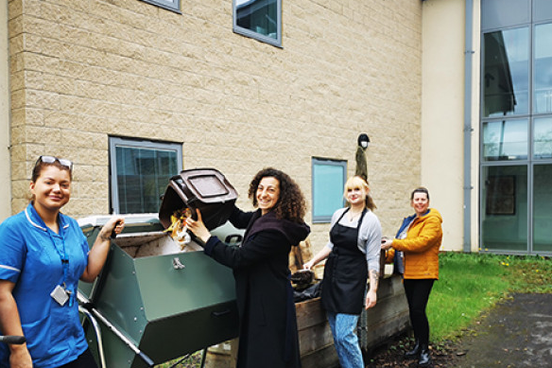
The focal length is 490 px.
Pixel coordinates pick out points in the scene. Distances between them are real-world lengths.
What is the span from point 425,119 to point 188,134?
8.44 meters

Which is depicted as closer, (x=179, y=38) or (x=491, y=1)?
(x=179, y=38)

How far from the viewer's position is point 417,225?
16.2ft

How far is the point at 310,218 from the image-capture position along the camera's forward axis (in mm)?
9404

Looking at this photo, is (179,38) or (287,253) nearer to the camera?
(287,253)

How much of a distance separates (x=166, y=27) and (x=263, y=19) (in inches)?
85.6

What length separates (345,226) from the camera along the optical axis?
4.26 meters

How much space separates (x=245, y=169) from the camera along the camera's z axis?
789cm

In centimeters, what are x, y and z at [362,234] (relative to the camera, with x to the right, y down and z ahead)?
(74, 43, 415)

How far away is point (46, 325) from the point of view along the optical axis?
94.4 inches

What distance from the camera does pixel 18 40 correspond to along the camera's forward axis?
536 cm

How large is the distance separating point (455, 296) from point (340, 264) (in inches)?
186

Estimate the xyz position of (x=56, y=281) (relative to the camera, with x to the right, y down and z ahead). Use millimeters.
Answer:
(-1099, 487, 2435)

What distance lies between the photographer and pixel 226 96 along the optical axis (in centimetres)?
759

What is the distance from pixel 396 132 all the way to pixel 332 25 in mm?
3590

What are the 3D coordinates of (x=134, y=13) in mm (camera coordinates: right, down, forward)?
(-1844, -2221, 6358)

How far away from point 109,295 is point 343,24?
865 cm

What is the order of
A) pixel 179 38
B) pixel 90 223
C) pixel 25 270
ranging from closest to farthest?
pixel 25 270
pixel 90 223
pixel 179 38

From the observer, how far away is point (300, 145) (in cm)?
903

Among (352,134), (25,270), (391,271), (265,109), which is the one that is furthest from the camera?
(352,134)

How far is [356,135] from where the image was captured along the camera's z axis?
10.6 meters

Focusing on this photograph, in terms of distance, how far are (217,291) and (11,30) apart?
4222mm

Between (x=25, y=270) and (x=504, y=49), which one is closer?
(x=25, y=270)
